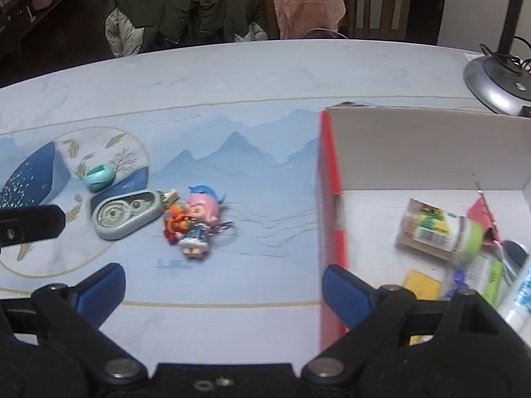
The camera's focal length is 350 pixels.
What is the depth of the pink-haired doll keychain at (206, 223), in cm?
35.5
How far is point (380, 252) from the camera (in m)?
0.301
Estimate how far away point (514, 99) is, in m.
0.376
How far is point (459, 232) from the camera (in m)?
0.252
